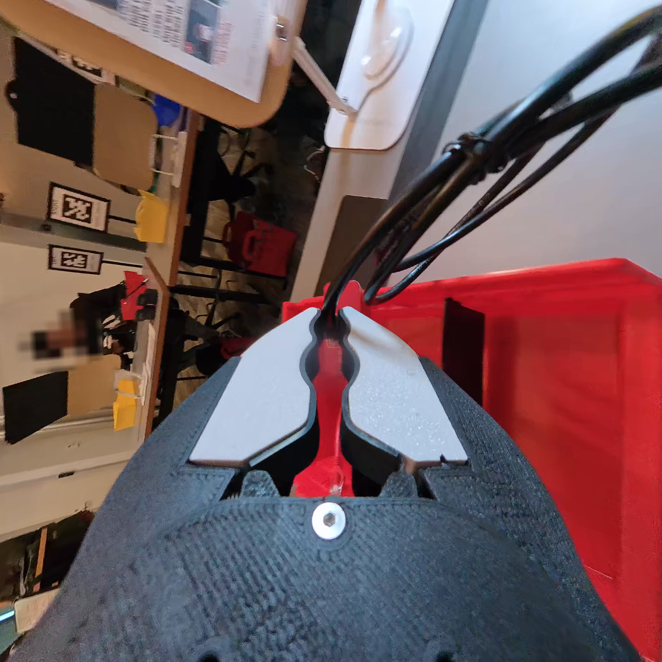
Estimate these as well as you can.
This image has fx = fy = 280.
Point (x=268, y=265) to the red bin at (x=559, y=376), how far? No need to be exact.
~1684 millimeters
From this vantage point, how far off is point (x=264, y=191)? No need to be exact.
~2068 millimeters
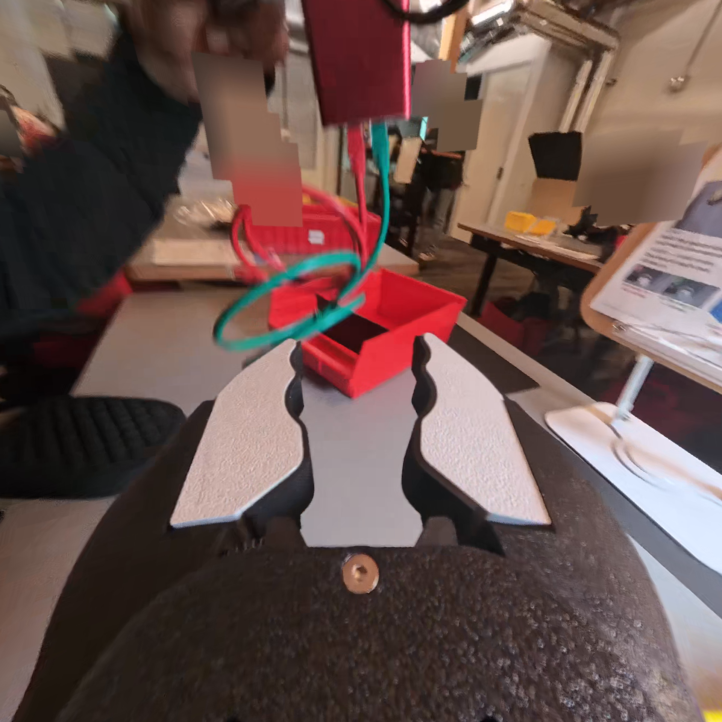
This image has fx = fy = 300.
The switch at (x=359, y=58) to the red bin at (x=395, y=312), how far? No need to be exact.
~525 millimeters
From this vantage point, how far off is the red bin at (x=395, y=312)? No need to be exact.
~677 millimeters
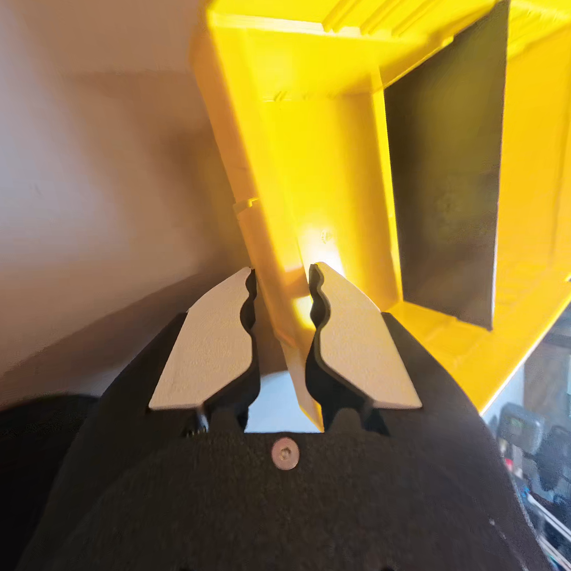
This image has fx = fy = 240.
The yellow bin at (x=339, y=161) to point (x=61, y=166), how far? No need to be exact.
~163 millimeters
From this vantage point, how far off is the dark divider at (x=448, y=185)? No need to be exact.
~175 millimeters
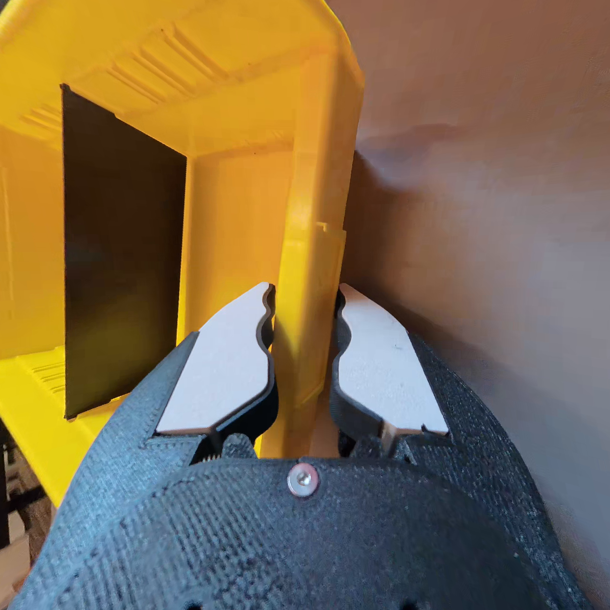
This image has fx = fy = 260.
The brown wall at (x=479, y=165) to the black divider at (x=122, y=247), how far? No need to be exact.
~213 millimeters
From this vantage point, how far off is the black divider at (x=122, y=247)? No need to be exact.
~175 millimeters
